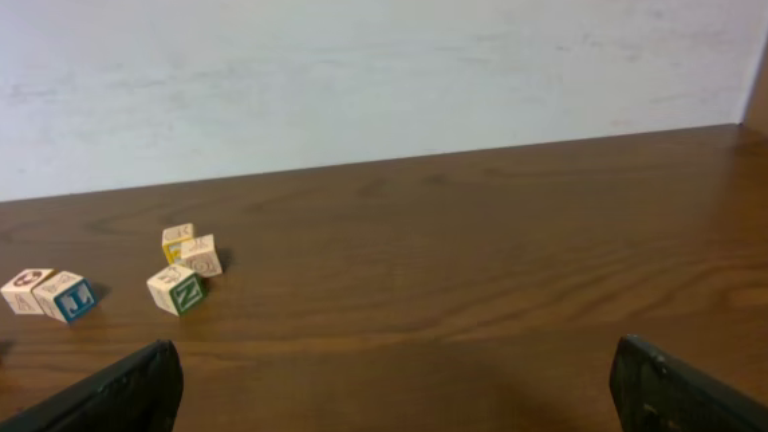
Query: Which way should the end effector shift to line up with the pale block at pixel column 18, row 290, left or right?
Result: left
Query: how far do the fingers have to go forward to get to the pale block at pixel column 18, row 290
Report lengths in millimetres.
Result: 239
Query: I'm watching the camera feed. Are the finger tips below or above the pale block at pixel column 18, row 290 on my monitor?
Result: below
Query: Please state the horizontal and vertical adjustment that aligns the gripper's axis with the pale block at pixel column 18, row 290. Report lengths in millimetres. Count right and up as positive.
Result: -322, -142
